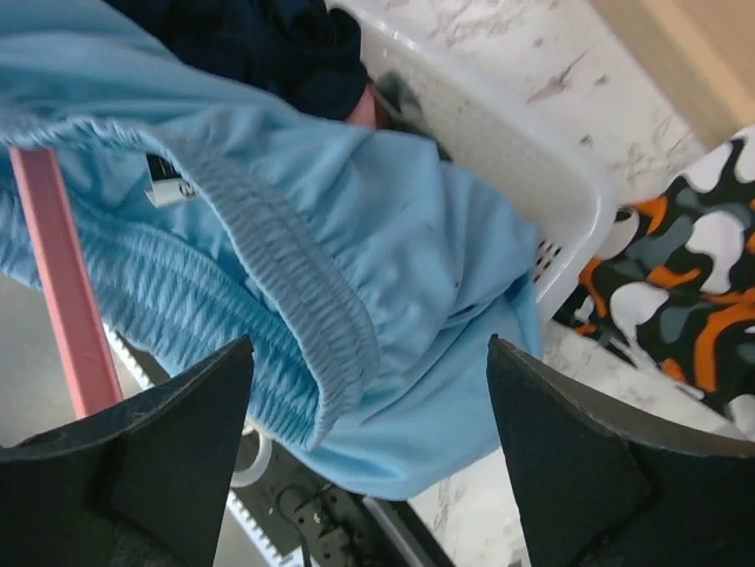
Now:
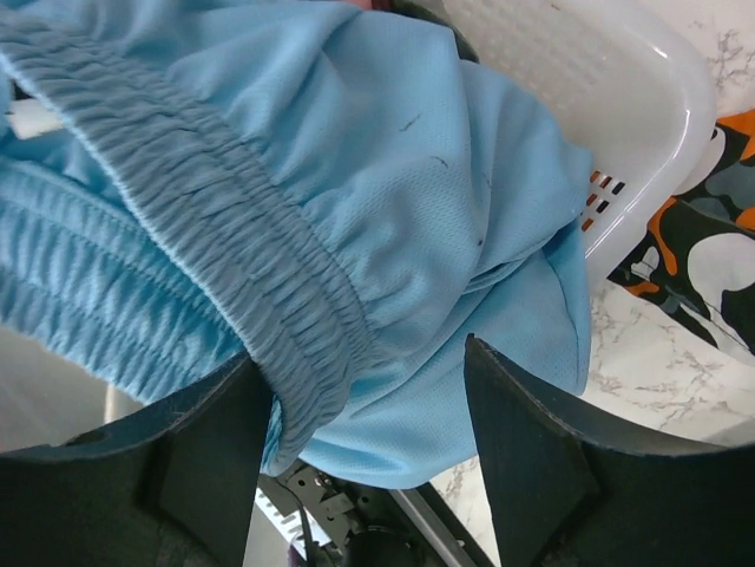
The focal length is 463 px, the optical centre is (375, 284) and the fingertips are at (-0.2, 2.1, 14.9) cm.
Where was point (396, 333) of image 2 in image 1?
[397, 350]
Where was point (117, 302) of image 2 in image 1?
[203, 321]
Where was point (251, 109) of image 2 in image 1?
[304, 193]
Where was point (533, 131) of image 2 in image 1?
[494, 211]
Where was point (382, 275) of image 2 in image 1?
[389, 306]
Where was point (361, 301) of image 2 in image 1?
[373, 324]
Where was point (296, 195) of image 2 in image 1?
[331, 250]
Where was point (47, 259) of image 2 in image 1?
[158, 289]
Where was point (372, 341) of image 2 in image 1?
[380, 355]
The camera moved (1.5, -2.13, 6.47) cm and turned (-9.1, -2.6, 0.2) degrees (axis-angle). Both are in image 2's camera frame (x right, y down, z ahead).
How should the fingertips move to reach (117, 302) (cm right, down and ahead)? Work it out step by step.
In image 1: (203, 321)
Lens distortion: small
Without the rotation = (203, 321) rotated by (9.1, 2.6, -0.2) degrees = (227, 248)
Disparity in x = 227 − 117 = 110 px
Pixels from centre = 227 − 375 = -148 px
Depth = (focal length × move right − pixels from centre × move ahead) ÷ disparity = (463 × 1.5 − (-148) × 6.47) ÷ 110 = (694.5 − (-957.56)) ÷ 110 = 1652.06 ÷ 110 = 15.0 cm
Right of the camera = (x − centre x) × depth ÷ focal length = (117 − 375) × 15.0 ÷ 463 = -8.4 cm
Down from the camera = (y − centre y) × depth ÷ focal length = (302 − 284) × 15.0 ÷ 463 = 0.6 cm
Offset = (right, down, depth) − fingertips = (-8.4, 0.6, 15.0) − (-0.2, 2.1, 14.9) = (-8.2, -1.5, 0.1) cm
Is that point where the fingertips would close? no
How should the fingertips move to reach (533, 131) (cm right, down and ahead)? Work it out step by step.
In image 1: (494, 211)
Lens distortion: small, but there's too little parallax to triangulate reliably
Depth ≈ 19.5 cm
Right of the camera = (x − centre x) × depth ÷ focal length = (533 − 375) × 19.5 ÷ 463 = 6.7 cm
Down from the camera = (y − centre y) × depth ÷ focal length = (131 − 284) × 19.5 ÷ 463 = -6.4 cm
Offset = (right, down, depth) − fingertips = (6.7, -6.4, 19.5) − (-0.2, 2.1, 14.9) = (6.9, -8.5, 4.6) cm
Is that point where the fingertips would close? no
